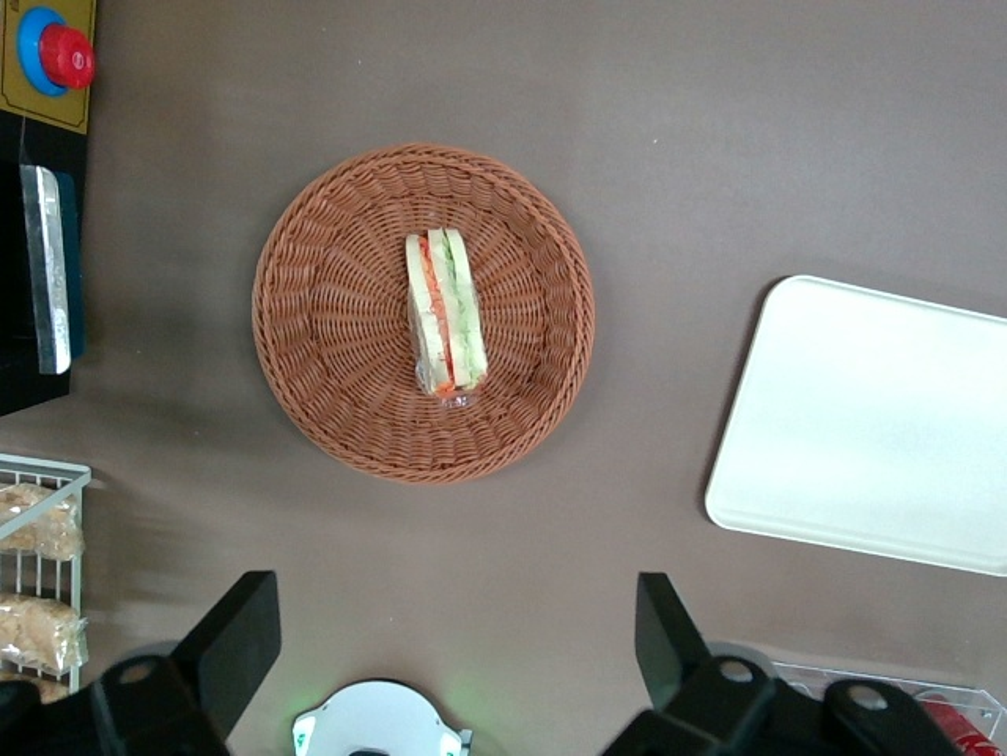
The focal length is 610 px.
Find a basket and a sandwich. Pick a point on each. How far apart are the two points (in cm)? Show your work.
Basket: at (313, 314), depth ≈ 57.1 cm
Sandwich: at (444, 307), depth ≈ 49.8 cm
Difference across the image ≈ 13.0 cm
Depth difference = 57.1 - 49.8 = 7.3 cm
Straight-line distance = √(difference across the image² + depth difference²) = √(13.0² + 7.3²) = 14.9 cm
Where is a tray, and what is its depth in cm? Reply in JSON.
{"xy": [867, 418], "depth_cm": 61.7}
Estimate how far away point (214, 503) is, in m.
0.620
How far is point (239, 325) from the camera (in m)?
0.578
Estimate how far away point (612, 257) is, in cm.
57.3
